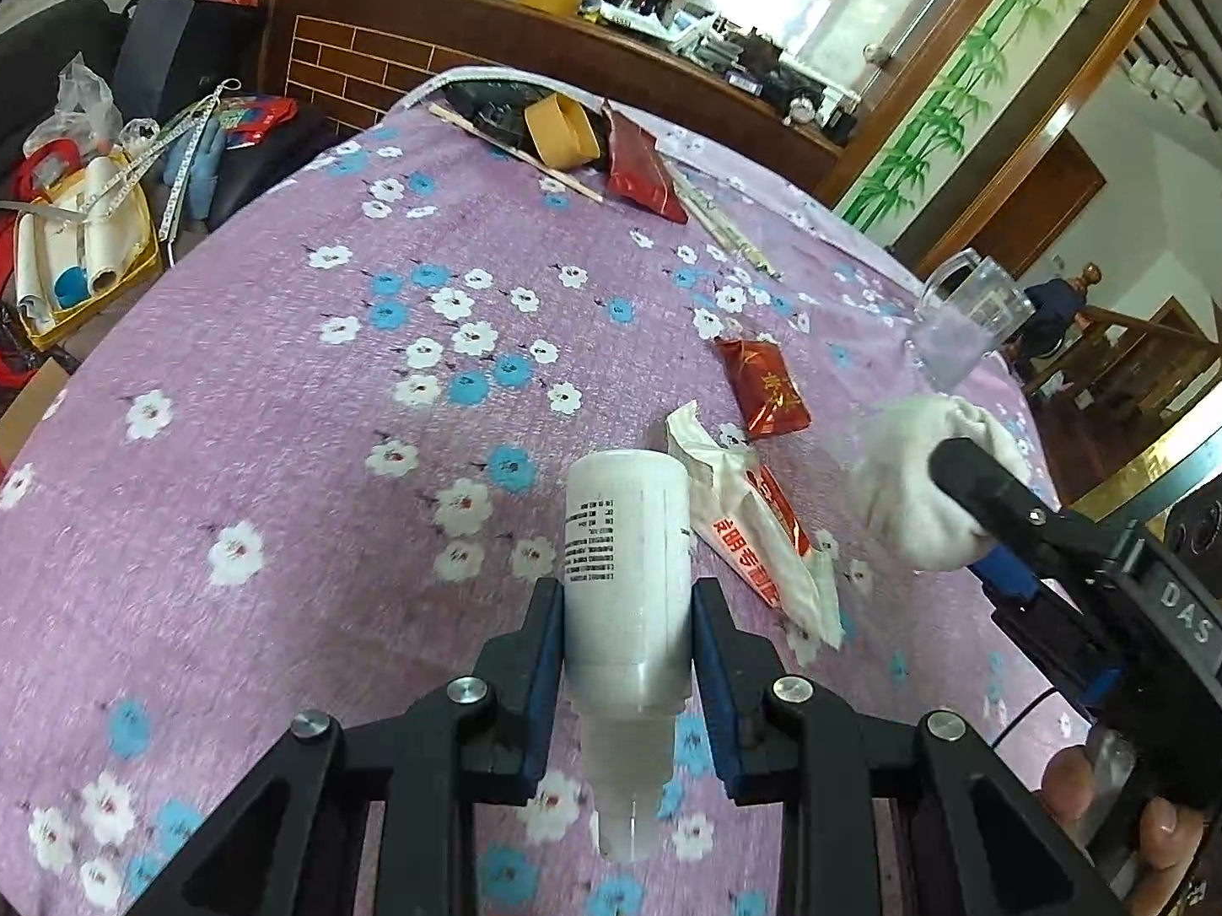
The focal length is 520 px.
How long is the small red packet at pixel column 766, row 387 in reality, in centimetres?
It's about 6.3 centimetres long.
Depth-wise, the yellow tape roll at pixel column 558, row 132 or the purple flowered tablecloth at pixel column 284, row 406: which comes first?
Closer: the purple flowered tablecloth
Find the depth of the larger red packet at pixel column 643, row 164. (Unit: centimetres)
The camera is 41.6 centimetres from the larger red packet at pixel column 643, row 164.
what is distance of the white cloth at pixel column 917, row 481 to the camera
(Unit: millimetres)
Close to 144 millimetres.
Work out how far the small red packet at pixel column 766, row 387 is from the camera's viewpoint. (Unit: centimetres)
The depth is 29.6 centimetres.
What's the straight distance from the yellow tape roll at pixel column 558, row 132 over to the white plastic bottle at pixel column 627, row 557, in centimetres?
Somewhere around 38.6 centimetres.
